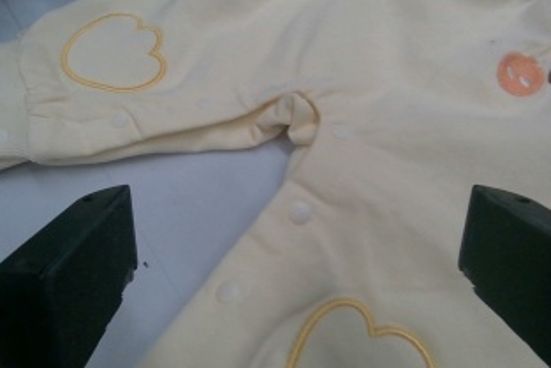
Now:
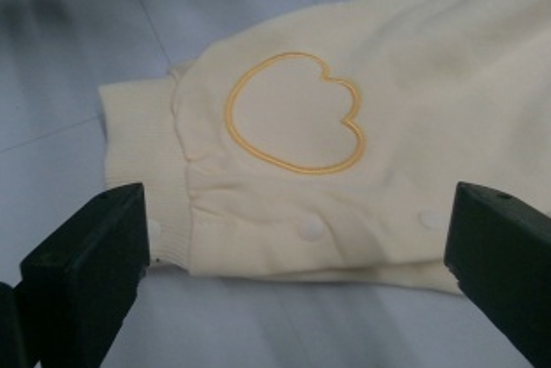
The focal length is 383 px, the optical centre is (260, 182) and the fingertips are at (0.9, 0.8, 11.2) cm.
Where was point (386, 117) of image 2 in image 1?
[183, 47]
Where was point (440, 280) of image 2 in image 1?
[216, 142]
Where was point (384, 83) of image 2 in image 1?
[181, 25]
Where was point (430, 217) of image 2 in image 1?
[205, 101]
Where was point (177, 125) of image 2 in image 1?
[20, 69]
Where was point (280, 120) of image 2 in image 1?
[104, 59]
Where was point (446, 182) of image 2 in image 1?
[223, 80]
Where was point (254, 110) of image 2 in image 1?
[83, 54]
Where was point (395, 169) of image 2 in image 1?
[188, 78]
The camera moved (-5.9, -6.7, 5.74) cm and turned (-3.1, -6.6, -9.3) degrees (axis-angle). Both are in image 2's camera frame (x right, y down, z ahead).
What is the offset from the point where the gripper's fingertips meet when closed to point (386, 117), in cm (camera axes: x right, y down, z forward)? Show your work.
Same point in image 1: (183, 47)
Lens distortion: small
With the camera's turn undone = (183, 47) rotated by (3.1, 6.6, 9.3) degrees = (251, 18)
Parallax in x = 251 - 386 = -135 px
Pixels from centre = 251 - 260 = -9 px
Depth = (focal length * move right - pixels from centre * move ahead) / parallax = (383 * (-5.9) - (-9) * 5.74) / (-135) = (-2259.7 - (-51.66)) / (-135) = -2208.04 / (-135) = 16.4 cm
Right of the camera = (x - centre x) * depth / focal length = (386 - 260) * 16.4 / 383 = 5.4 cm
Down from the camera = (y - centre y) * depth / focal length = (117 - 182) * 16.4 / 383 = -2.8 cm
Offset = (right, down, depth) - fingertips = (5.4, -2.8, 16.4) - (0.9, 0.8, 11.2) = (4.5, -3.6, 5.2) cm
Would the fingertips close on that exact spot? no
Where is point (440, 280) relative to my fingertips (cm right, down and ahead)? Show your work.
Same point in image 1: (216, 142)
Lens distortion: small
With the camera's turn undone = (216, 142) rotated by (3.1, 6.6, 9.3) degrees = (269, 118)
Parallax in x = 269 - 440 = -171 px
Pixels from centre = 269 - 260 = 9 px
Depth = (focal length * move right - pixels from centre * move ahead) / parallax = (383 * (-5.9) - 9 * 5.74) / (-171) = (-2259.7 - 51.66) / (-171) = -2311.36 / (-171) = 13.5 cm
Right of the camera = (x - centre x) * depth / focal length = (440 - 260) * 13.5 / 383 = 6.3 cm
Down from the camera = (y - centre y) * depth / focal length = (280 - 182) * 13.5 / 383 = 3.5 cm
Offset = (right, down, depth) - fingertips = (6.3, 3.5, 13.5) - (0.9, 0.8, 11.2) = (5.4, 2.7, 2.3) cm
Would the fingertips close on that exact spot? no
